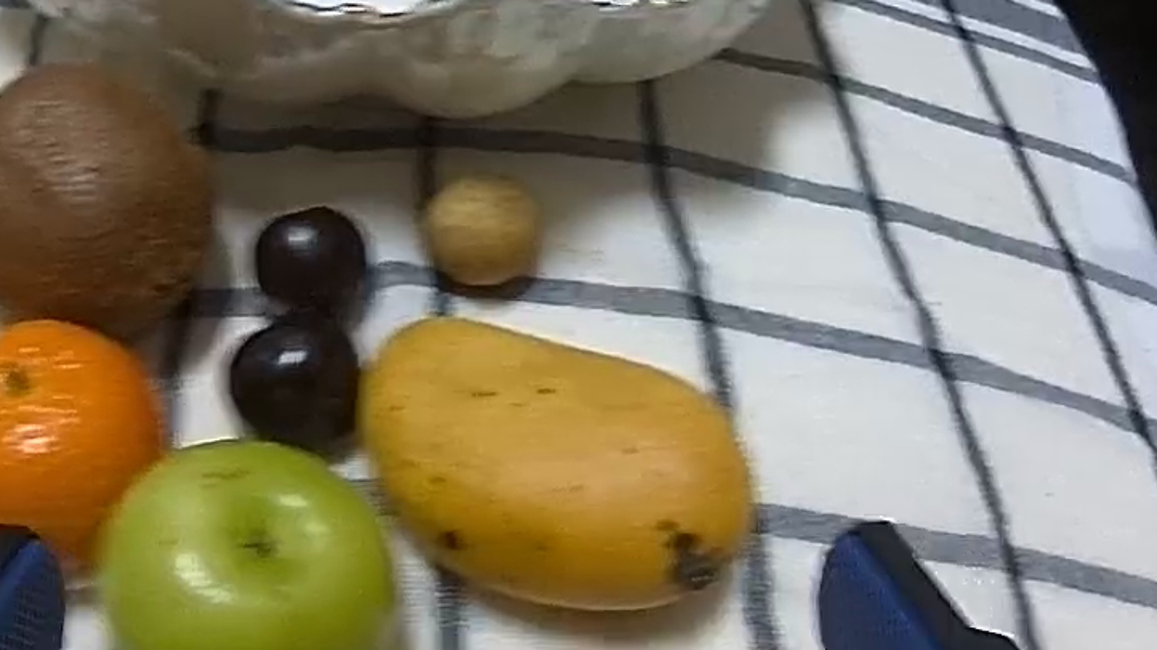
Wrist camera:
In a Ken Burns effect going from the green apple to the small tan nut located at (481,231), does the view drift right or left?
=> Right.
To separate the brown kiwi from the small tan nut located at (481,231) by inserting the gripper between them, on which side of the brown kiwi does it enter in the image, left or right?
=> Right.
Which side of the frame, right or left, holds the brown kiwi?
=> Left.
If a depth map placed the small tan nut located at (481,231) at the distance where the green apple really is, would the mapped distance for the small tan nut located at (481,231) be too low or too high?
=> Too low.
